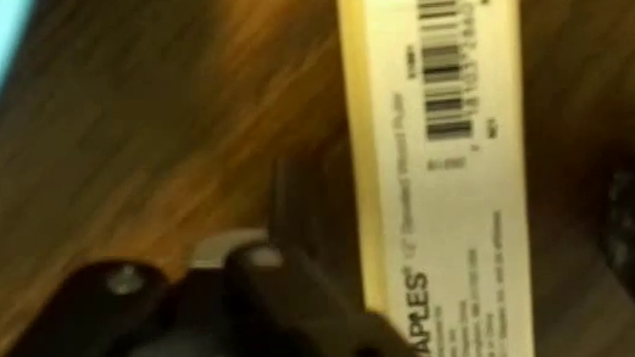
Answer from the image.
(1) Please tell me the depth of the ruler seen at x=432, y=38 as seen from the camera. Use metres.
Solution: 0.155
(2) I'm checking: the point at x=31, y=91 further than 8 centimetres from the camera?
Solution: Yes.
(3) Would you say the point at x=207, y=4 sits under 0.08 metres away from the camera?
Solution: No.
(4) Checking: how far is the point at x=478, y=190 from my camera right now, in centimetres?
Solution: 16.4
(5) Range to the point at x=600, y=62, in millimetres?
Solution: 163
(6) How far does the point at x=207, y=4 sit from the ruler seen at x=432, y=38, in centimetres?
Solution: 4.0
